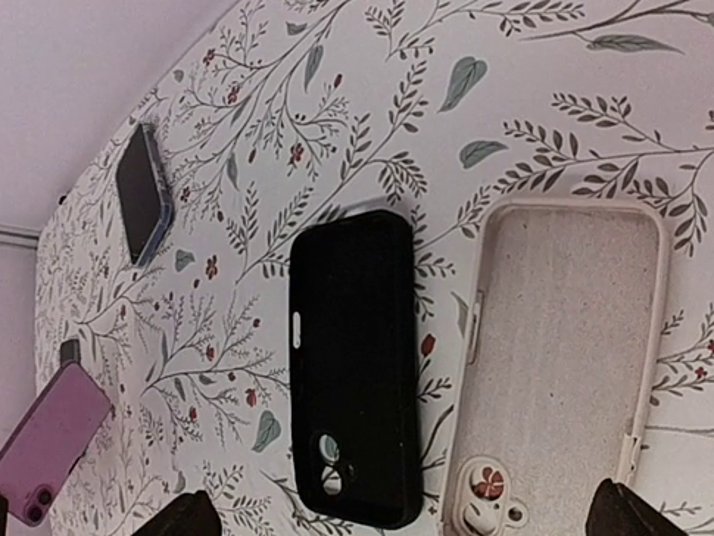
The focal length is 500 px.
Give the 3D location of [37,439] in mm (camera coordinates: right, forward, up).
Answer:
(-276, 356, -145)

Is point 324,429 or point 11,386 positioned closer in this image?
point 324,429

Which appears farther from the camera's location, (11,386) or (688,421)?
(11,386)

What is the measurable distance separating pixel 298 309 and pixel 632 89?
7.76 inches

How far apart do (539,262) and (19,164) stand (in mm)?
721

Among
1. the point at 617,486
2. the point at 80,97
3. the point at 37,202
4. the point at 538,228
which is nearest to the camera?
the point at 617,486

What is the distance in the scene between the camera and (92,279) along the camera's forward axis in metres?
0.535

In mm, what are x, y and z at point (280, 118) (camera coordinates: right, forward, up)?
(-51, 317, 97)

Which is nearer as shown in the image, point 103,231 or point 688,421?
point 688,421

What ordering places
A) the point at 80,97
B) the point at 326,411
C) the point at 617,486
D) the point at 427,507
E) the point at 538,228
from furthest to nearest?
the point at 80,97 > the point at 326,411 > the point at 427,507 > the point at 538,228 > the point at 617,486

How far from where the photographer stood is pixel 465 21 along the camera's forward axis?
0.227 meters

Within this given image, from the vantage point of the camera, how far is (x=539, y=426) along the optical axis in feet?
0.594

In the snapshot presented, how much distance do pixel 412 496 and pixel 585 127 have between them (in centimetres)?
17.6

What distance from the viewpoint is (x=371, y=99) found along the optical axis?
26.3cm

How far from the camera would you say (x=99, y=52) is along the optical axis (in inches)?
17.72

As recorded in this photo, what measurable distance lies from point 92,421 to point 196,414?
145 mm

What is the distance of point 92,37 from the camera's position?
1.400ft

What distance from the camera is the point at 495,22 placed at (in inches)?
8.47

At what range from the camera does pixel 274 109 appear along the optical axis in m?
0.323

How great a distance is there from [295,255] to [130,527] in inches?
14.36

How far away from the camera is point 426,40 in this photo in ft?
0.795

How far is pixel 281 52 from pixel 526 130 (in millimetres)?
201

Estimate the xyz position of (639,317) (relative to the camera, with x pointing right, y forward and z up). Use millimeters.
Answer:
(101, 160, -18)
